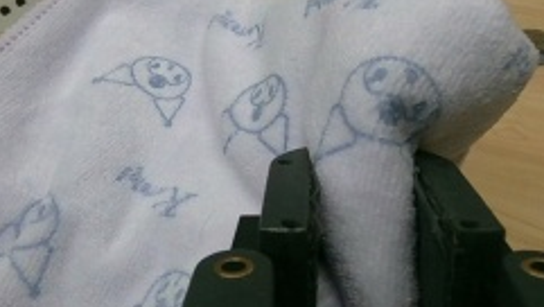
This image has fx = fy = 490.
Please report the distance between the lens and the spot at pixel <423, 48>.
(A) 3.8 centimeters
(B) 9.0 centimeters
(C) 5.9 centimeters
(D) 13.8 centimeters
(B) 9.0 centimeters
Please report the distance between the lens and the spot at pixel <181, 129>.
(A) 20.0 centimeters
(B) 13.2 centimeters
(B) 13.2 centimeters
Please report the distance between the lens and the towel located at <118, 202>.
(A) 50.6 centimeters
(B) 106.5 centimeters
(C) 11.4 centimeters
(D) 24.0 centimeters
(C) 11.4 centimeters
